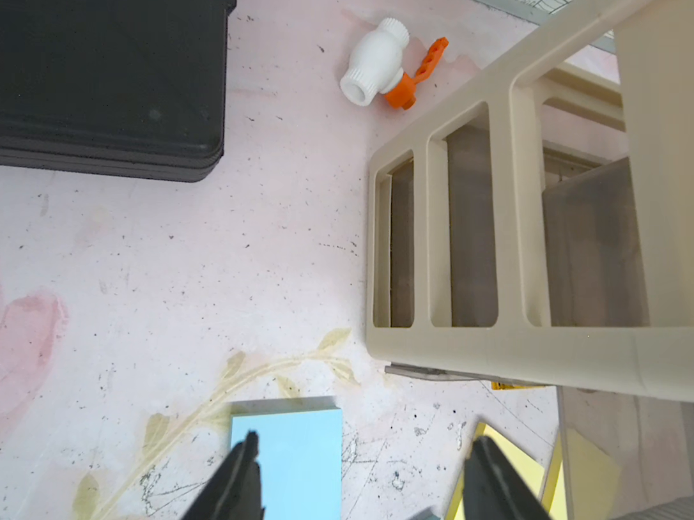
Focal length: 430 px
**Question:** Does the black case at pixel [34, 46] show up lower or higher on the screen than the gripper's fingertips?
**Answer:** The black case at pixel [34, 46] is higher in the camera image.

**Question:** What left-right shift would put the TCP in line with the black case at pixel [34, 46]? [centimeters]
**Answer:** 16.7 cm to the left, roughly.

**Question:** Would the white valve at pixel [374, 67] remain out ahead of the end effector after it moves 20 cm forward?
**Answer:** Yes

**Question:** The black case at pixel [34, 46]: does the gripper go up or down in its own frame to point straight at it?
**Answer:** The gripper should go up.

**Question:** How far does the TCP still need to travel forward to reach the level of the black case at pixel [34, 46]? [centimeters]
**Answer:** 16.9 cm in the pointing direction.

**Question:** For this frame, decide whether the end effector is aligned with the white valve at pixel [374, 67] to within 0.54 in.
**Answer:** No

